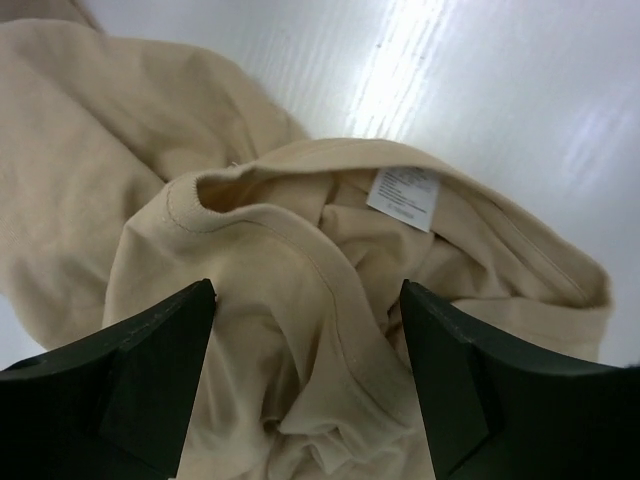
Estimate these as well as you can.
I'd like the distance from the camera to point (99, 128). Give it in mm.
148 mm
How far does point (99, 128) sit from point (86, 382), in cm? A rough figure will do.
11 cm
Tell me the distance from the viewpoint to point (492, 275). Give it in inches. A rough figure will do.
7 in
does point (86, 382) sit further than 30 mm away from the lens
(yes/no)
yes
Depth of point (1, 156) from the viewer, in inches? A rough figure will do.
5 in
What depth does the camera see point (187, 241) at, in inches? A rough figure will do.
5 in
